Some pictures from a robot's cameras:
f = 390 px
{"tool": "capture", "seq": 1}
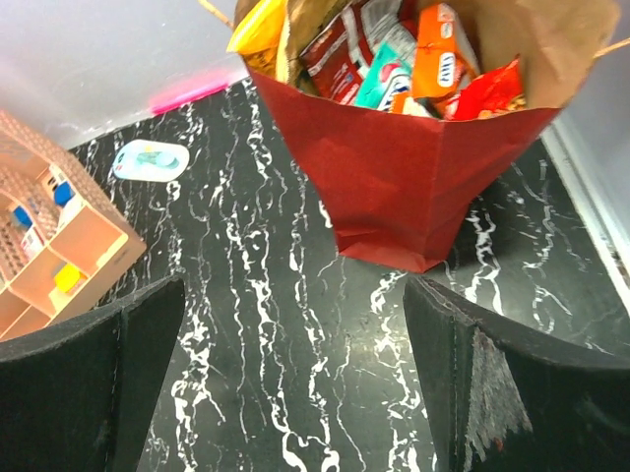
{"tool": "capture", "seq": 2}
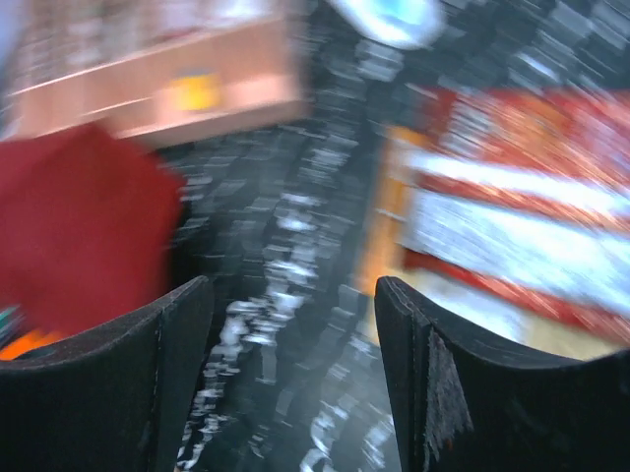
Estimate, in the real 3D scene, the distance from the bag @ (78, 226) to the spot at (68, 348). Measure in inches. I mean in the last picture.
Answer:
About 10.2 inches.
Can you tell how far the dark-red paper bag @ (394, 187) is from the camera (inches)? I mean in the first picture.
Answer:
About 12.9 inches.
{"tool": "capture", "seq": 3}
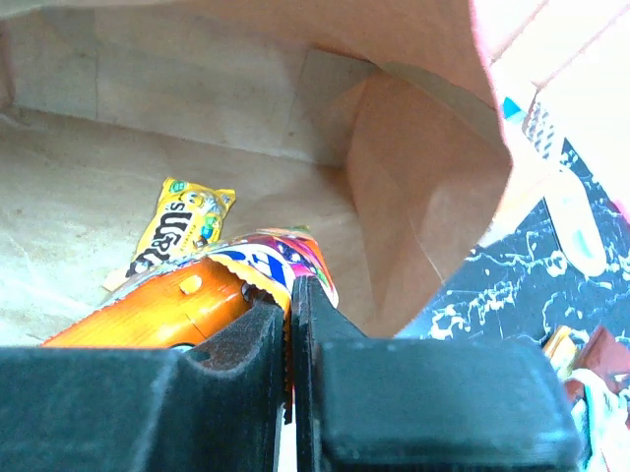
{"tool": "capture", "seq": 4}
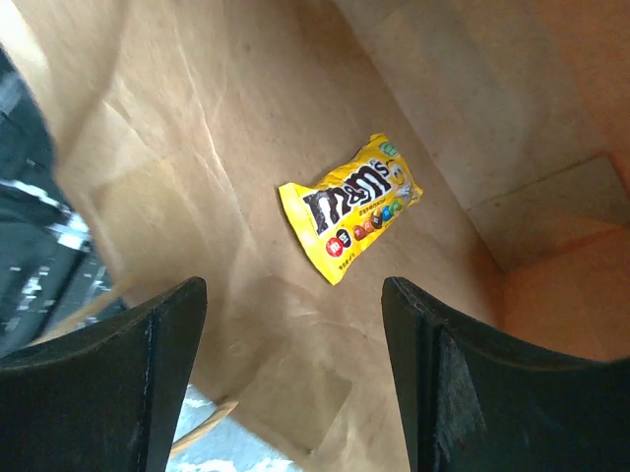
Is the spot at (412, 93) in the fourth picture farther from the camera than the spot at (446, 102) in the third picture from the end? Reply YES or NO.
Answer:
NO.
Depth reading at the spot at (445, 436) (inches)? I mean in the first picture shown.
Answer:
About 4.3 inches.
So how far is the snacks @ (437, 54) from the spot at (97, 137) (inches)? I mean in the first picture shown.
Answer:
About 26.0 inches.
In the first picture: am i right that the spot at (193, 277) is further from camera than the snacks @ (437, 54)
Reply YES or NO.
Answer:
YES.
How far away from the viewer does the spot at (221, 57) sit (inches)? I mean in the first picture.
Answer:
About 26.0 inches.
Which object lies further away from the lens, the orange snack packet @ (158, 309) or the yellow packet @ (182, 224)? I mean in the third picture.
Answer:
The yellow packet.
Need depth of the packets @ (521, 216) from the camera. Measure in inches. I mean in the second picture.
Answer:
About 12.2 inches.
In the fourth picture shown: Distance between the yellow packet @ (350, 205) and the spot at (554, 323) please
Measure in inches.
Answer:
About 6.6 inches.
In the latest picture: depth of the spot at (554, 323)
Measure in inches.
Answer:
About 10.5 inches.
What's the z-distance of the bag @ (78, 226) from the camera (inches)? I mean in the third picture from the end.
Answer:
About 11.7 inches.
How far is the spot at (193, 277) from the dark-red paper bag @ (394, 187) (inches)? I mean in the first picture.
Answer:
About 14.0 inches.
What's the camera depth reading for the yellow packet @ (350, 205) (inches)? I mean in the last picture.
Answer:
About 9.5 inches.
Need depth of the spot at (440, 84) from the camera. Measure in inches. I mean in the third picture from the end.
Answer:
About 16.0 inches.
